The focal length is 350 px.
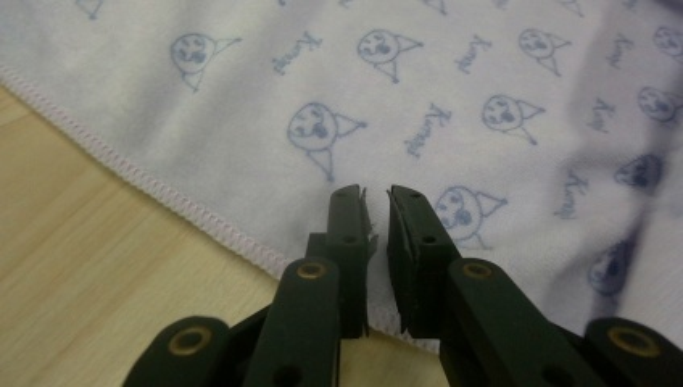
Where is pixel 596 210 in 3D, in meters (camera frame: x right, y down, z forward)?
(0.086, 0.006, 0.116)

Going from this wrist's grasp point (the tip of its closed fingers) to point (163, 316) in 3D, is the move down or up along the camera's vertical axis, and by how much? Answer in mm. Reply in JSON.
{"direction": "down", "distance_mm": 27}

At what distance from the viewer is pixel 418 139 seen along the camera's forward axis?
0.388 ft

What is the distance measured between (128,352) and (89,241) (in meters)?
0.035

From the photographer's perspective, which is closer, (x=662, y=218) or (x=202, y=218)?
(x=202, y=218)

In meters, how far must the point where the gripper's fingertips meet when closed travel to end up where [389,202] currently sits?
0.012

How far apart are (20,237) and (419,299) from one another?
0.115 m

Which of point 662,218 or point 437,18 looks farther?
point 437,18

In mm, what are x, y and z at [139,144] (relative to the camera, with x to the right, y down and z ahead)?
(-57, -14, 98)

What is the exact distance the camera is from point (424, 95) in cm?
13.1

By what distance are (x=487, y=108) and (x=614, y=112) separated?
0.204 ft

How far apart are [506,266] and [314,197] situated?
0.058 m

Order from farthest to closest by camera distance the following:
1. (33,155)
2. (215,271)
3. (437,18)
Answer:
1. (437,18)
2. (33,155)
3. (215,271)

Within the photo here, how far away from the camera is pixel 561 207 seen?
4.48 inches

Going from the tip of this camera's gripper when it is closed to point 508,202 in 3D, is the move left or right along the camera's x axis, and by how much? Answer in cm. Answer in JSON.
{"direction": "right", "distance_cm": 4.3}

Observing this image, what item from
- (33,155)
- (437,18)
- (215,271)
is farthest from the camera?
(437,18)

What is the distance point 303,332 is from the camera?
0.176ft

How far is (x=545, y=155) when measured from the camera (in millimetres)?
123

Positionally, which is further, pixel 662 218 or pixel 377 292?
pixel 662 218

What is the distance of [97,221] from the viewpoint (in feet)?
0.352

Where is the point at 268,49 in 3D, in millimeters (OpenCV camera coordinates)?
(-27, -53, 129)

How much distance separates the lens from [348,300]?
75 millimetres

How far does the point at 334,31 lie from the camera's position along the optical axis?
0.144m

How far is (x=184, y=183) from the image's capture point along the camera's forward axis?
0.314 feet

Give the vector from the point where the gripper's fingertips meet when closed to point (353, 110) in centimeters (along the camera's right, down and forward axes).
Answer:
(-0.6, -3.6, 0.6)

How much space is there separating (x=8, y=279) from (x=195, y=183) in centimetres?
5.9

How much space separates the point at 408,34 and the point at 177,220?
12.1 cm
